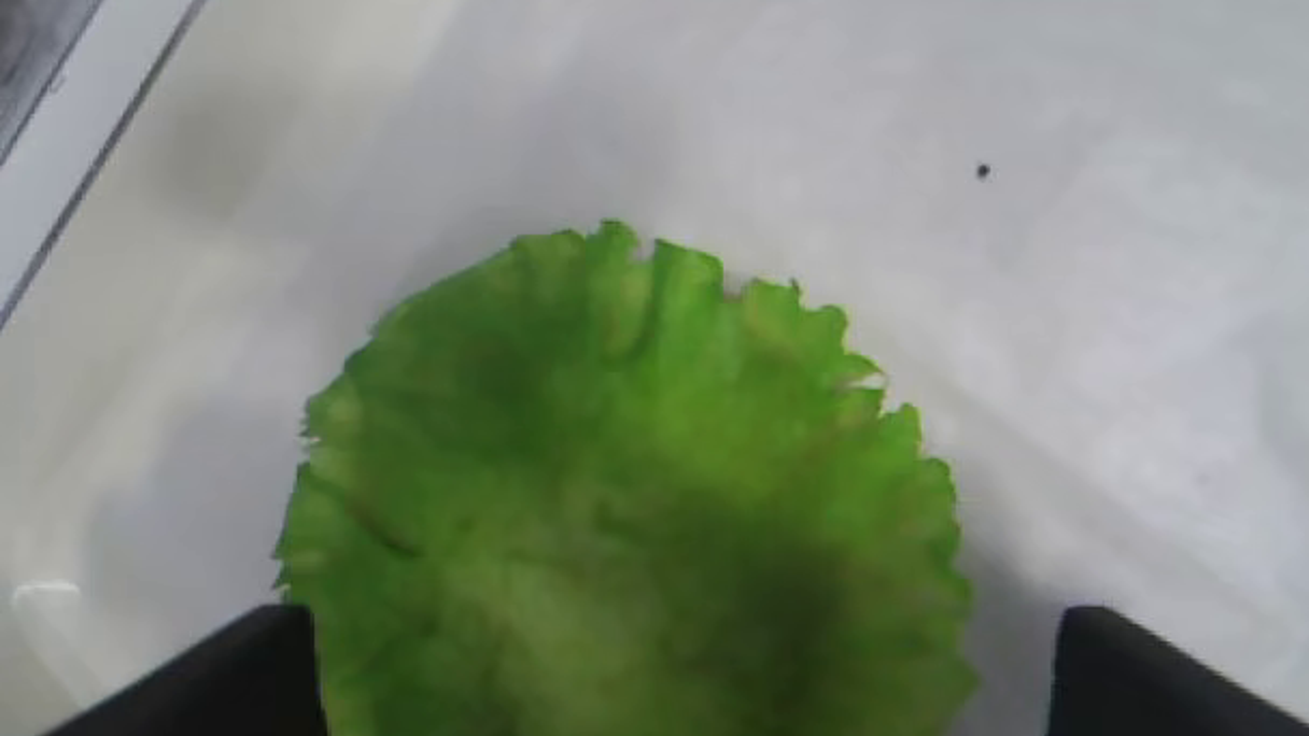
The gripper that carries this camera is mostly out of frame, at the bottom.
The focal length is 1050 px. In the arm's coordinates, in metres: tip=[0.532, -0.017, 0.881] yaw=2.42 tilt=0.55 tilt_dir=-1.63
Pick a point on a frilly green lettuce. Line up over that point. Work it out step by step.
Frilly green lettuce: pixel (625, 607)
Going straight down, the gripper lands at: (781, 677)
Offset right in the picture ~ -0.026 m
Offset up in the picture ~ 0.009 m
Picture right, in the arm's axes = (cos(yaw), sin(yaw)) = (cos(2.42), sin(2.42)) = (-0.751, 0.661)
Picture up, in the arm's axes = (-sin(yaw), cos(yaw)) = (-0.661, -0.751)
Move = offset right * picture right + offset up * picture up = -0.026 * (-0.751, 0.661) + 0.009 * (-0.661, -0.751) = (0.014, -0.024) m
Goal = tip + move = (0.532, -0.017) + (0.014, -0.024) = (0.546, -0.041) m
Distance to move = sqrt(0.014**2 + (-0.024)**2) = 0.028 m
Lined up before moving (within 0.02 m)? 0.028 >= 0.02, so no
